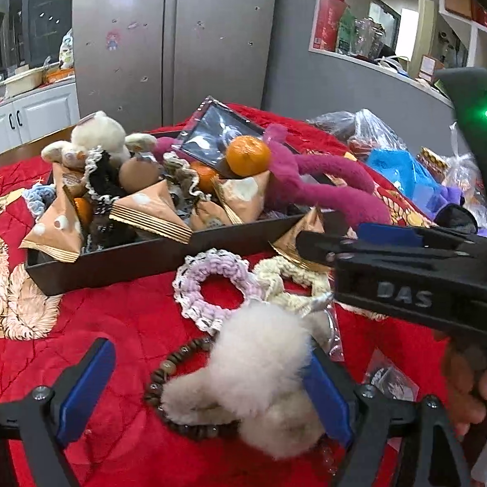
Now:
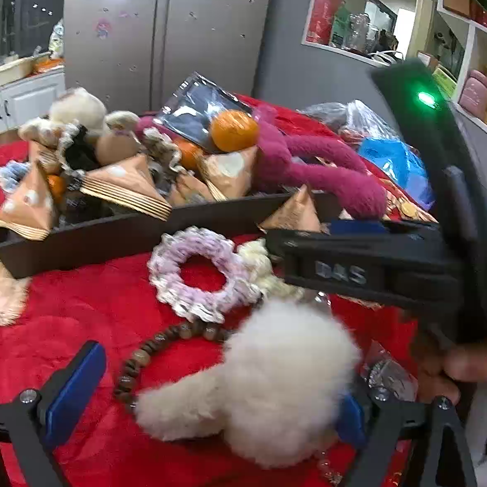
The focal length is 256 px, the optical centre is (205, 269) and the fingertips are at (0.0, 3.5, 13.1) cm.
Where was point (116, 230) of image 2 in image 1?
[142, 252]
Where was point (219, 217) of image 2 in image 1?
[235, 239]
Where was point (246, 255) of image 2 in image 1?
[260, 274]
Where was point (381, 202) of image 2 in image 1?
[384, 220]
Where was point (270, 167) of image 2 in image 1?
[282, 190]
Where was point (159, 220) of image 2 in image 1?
[181, 243]
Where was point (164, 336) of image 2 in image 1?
[188, 348]
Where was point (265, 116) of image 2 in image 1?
[276, 134]
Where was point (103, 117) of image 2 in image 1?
[122, 140]
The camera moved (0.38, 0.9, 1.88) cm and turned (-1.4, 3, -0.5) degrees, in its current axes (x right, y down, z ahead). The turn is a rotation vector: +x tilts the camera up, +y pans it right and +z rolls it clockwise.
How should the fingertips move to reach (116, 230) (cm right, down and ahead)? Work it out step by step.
In image 1: (142, 252)
Lens distortion: too large to triangulate
Estimated depth ≈ 15.7 cm
Right of the camera ≈ -5.7 cm
Down from the camera ≈ -2.5 cm
From the fingertips = (right, down, depth) - fingertips = (-5.7, -2.5, 15.7) - (0.0, 3.5, 13.1) = (-5.7, -6.0, 2.6) cm
Between the fingers? no
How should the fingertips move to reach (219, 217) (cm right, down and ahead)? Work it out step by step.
In image 1: (235, 239)
Lens distortion: small
With the camera's turn undone = (235, 239) rotated by (1.4, -3, 0.5) degrees = (222, 233)
Parallax in y = 233 - 217 = 16 px
Pixels from centre = 233 - 269 = -36 px
Depth = (focal length · move down - pixels from centre · move ahead) / parallax = (256 · 0.9 - (-36) · 1.88) / 16 = (230.4 - (-67.68)) / 16 = 298.08 / 16 = 18.6 cm
Right of the camera = (x - centre x) · depth / focal length = (219 - 205) · 18.6 / 256 = 1.0 cm
Down from the camera = (y - centre y) · depth / focal length = (217 - 269) · 18.6 / 256 = -3.8 cm
From the fingertips = (right, down, depth) - fingertips = (1.0, -3.8, 18.6) - (0.0, 3.5, 13.1) = (1.0, -7.3, 5.5) cm
Between the fingers? no
